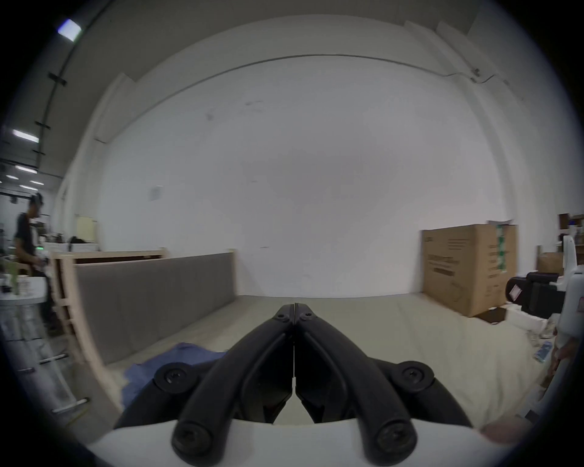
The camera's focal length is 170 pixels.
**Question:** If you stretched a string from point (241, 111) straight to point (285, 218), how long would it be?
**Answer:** 1.24 m

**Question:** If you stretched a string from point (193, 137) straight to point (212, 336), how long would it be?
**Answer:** 1.91 m

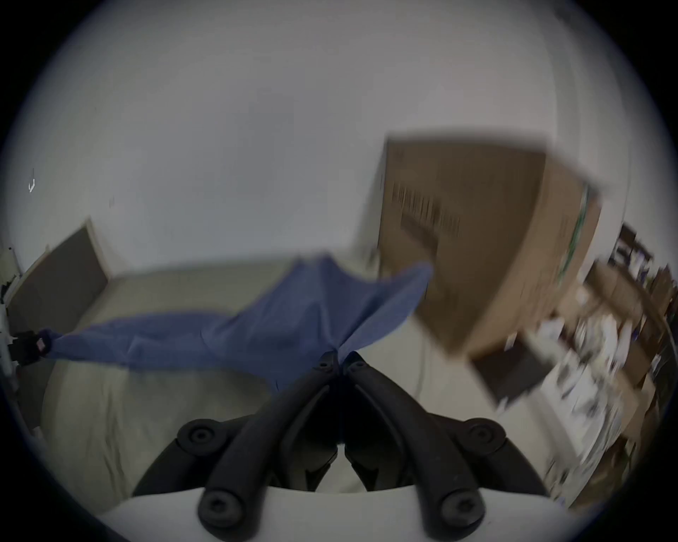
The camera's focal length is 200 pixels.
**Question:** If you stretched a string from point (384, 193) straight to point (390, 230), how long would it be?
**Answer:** 0.15 m

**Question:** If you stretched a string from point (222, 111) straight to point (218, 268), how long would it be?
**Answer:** 0.60 m

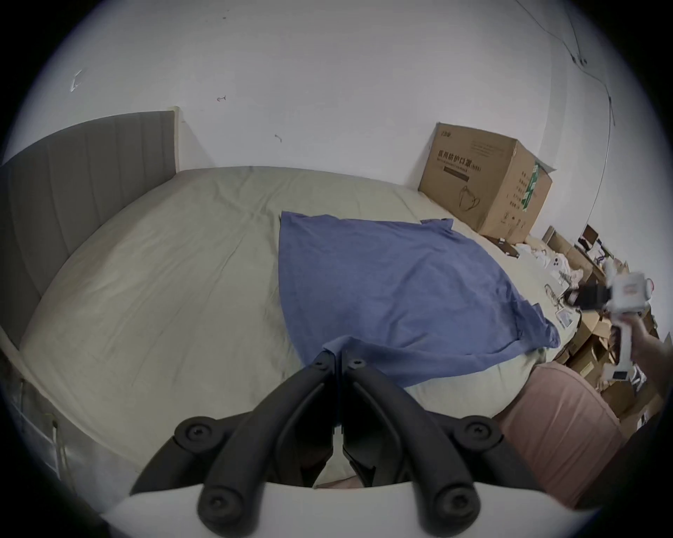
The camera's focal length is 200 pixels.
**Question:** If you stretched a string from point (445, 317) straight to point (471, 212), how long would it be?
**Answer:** 0.82 m

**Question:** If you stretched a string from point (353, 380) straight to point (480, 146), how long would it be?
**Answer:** 1.14 m

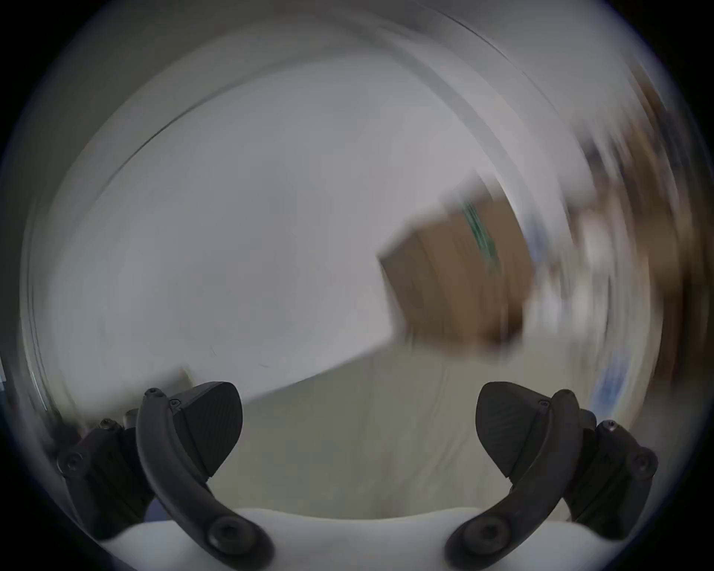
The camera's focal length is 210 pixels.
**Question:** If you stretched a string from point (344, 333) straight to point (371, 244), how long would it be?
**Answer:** 0.58 m

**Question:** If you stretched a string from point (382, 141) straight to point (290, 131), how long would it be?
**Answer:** 0.71 m

